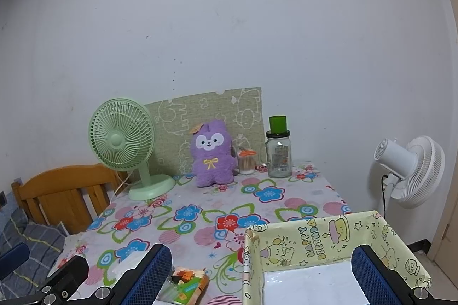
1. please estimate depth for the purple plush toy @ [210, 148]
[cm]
Around 64.9 centimeters
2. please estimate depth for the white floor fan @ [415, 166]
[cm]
Around 63.2 centimeters
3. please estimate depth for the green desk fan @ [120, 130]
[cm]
Around 47.9 centimeters
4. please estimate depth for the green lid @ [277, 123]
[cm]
Around 61.0 centimeters
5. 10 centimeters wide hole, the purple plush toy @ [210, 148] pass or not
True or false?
False
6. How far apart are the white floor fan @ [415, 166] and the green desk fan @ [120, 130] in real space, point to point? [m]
Around 0.935 meters
